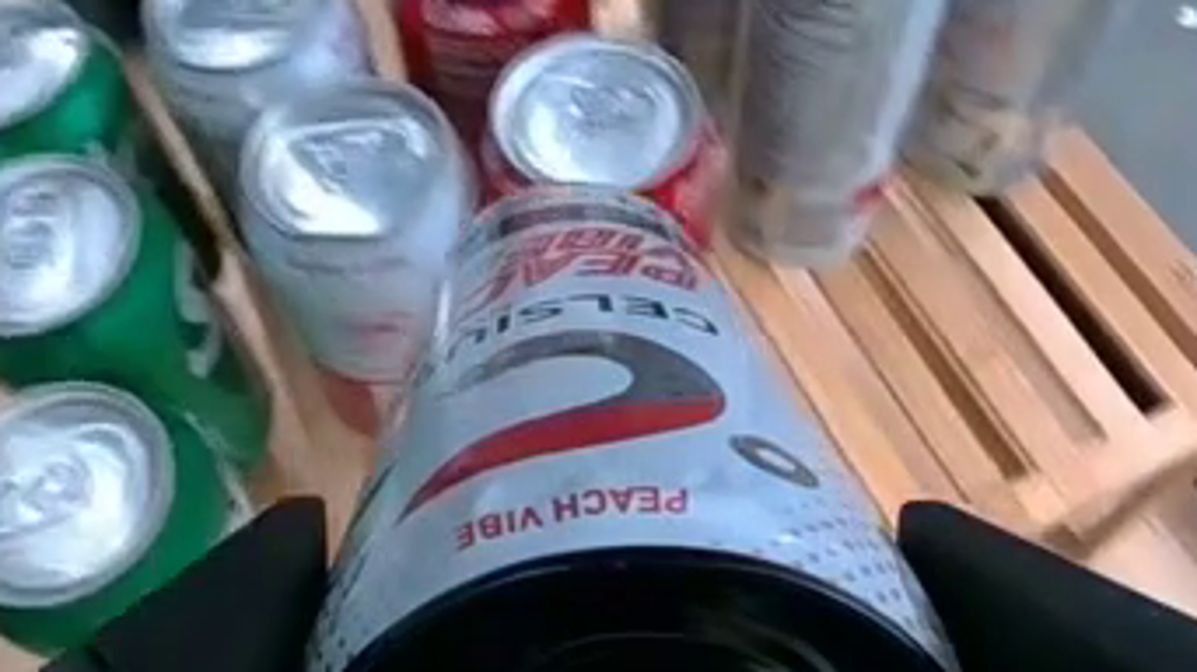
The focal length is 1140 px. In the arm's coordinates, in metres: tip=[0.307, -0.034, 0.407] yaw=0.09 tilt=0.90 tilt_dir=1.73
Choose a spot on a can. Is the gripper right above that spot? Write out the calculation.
Can: at (586, 477)
Spot straight below the gripper: (647, 539)
Gap right in the image ≈ -0.004 m
Gap up in the image ≈ -0.004 m
Image right, in the arm's axes = (cos(yaw), sin(yaw)) = (cos(0.09), sin(0.09)) = (0.996, 0.090)
Image up, in the arm's axes = (-sin(yaw), cos(yaw)) = (-0.090, 0.996)
Move = gap right × image right + gap up × image up = -0.004 × (0.996, 0.090) + (-0.004) × (-0.090, 0.996) = (-0.004, -0.004) m
Target = tip + move = (0.307, -0.034) + (-0.004, -0.004) = (0.303, -0.038) m
Distance to move = √((-0.004)² + (-0.004)²) = 0.006 m
Lined up (within 0.02 m)? 0.006 < 0.02, so yes
